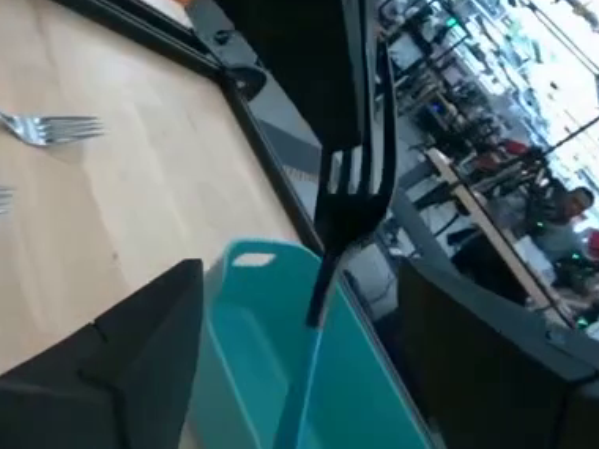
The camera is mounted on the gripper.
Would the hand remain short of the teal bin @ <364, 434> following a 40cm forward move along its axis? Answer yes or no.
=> no
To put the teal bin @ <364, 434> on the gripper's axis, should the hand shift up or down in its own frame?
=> To aim directly at the teal bin @ <364, 434>, the end effector must shift, in its own frame, down.
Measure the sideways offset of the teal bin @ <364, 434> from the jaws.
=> 2.9in to the right to line up with the teal bin @ <364, 434>.
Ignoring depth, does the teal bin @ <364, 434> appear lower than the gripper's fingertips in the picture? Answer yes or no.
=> Yes.
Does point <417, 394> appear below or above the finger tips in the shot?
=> In the shot, point <417, 394> is below the finger tips.
